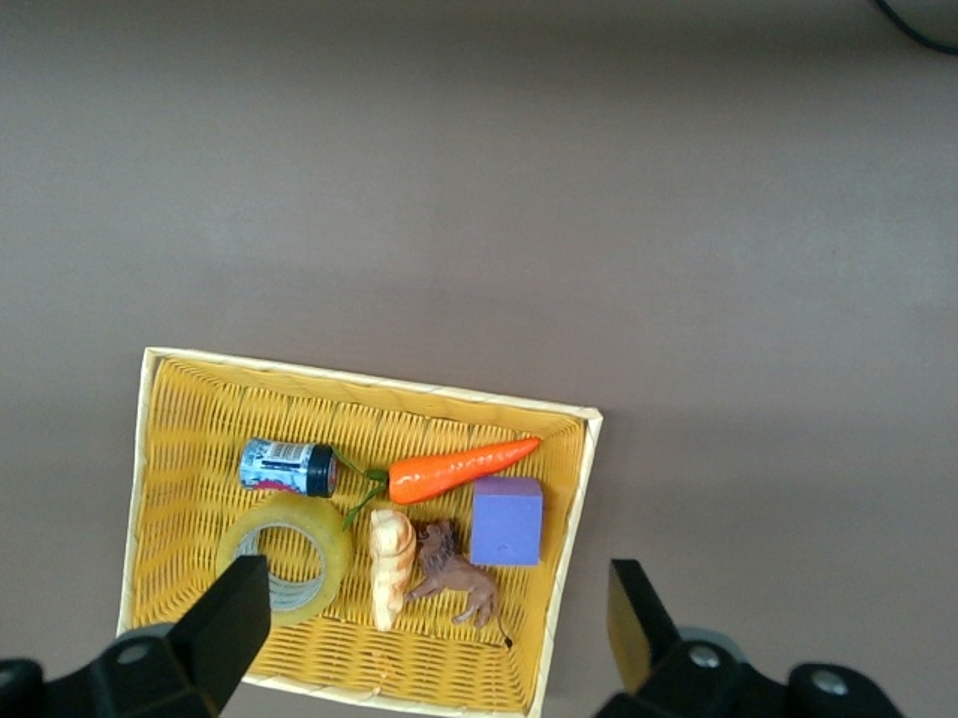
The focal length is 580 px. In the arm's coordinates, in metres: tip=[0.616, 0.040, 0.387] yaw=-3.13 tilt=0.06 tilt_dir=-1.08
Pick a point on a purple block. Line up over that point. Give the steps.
Purple block: at (506, 504)
Where the gripper would land: (476, 406)
Offset right in the image ≈ 0.024 m
Offset up in the image ≈ -0.084 m
Image right, in the arm's axes = (cos(yaw), sin(yaw)) = (cos(-3.13), sin(-3.13)) = (-1.000, -0.012)
Image up, in the arm's axes = (-sin(yaw), cos(yaw)) = (0.012, -1.000)
Move = offset right × image right + offset up × image up = 0.024 × (-1.000, -0.012) + (-0.084) × (0.012, -1.000) = (-0.025, 0.084) m
Target = tip + move = (0.616, 0.040) + (-0.025, 0.084) = (0.591, 0.124) m
Length of the move = √((-0.025)² + 0.084²) = 0.088 m
Lined up to begin with (within 0.02 m)? 0.088 ≥ 0.02, so no
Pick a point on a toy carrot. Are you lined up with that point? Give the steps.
Toy carrot: at (413, 479)
Where the gripper would land: (476, 406)
Offset right in the image ≈ -0.058 m
Offset up in the image ≈ -0.068 m
Image right, in the arm's axes = (cos(yaw), sin(yaw)) = (cos(-3.13), sin(-3.13)) = (-1.000, -0.012)
Image up, in the arm's axes = (-sin(yaw), cos(yaw)) = (0.012, -1.000)
Move = offset right × image right + offset up × image up = -0.058 × (-1.000, -0.012) + (-0.068) × (0.012, -1.000) = (0.057, 0.069) m
Target = tip + move = (0.616, 0.040) + (0.057, 0.069) = (0.673, 0.109) m
Length of the move = √(0.057² + 0.069²) = 0.089 m
Lined up (within 0.02 m)? 0.089 ≥ 0.02, so no
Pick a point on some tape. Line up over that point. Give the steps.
Tape: at (297, 602)
Where the gripper would land: (476, 406)
Offset right in the image ≈ -0.168 m
Offset up in the image ≈ -0.183 m
Image right, in the arm's axes = (cos(yaw), sin(yaw)) = (cos(-3.13), sin(-3.13)) = (-1.000, -0.012)
Image up, in the arm's axes = (-sin(yaw), cos(yaw)) = (0.012, -1.000)
Move = offset right × image right + offset up × image up = -0.168 × (-1.000, -0.012) + (-0.183) × (0.012, -1.000) = (0.166, 0.185) m
Target = tip + move = (0.616, 0.040) + (0.166, 0.185) = (0.782, 0.225) m
Length of the move = √(0.166² + 0.185²) = 0.249 m
Lined up to begin with (within 0.02 m)? 0.249 ≥ 0.02, so no
